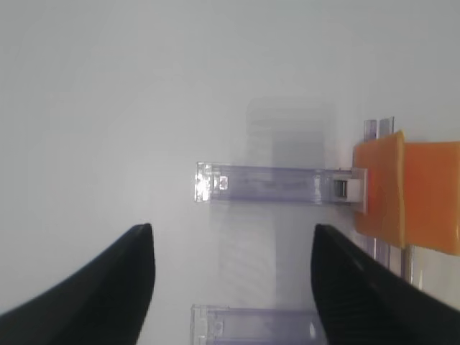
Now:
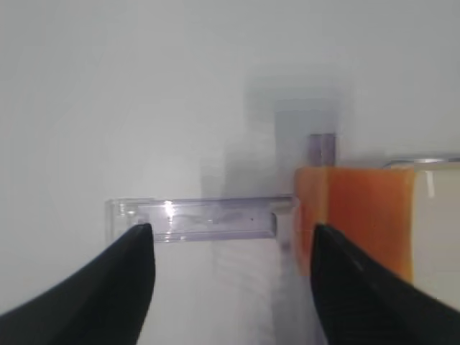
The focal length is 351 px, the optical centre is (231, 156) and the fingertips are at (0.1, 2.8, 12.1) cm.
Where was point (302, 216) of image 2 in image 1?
[368, 182]
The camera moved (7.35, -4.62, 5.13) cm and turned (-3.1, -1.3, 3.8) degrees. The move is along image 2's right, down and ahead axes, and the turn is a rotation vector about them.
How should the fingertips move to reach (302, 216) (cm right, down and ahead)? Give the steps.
Match in image 1: (368, 182)
Lens distortion: small
Without the rotation = (368, 182) rotated by (3.1, 1.3, -3.8) degrees = (378, 154)
Parallax in x = 378 - 302 = 76 px
Pixels from centre = 378 - 231 = 147 px
Depth = (focal length · move right - pixels from centre · move ahead) / parallax = (351 · 7.35 - 147 · 5.13) / 76 = (2579.85 - 754.11) / 76 = 1825.74 / 76 = 24.0 cm
Right of the camera = (x - centre x) · depth / focal length = (302 - 231) · 24.0 / 351 = 4.9 cm
Down from the camera = (y - centre y) · depth / focal length = (216 - 156) · 24.0 / 351 = 4.1 cm
Offset = (right, down, depth) - fingertips = (4.9, 4.1, 24.0) - (0.1, 2.8, 12.1) = (4.8, 1.3, 11.9) cm
Between the fingers? no
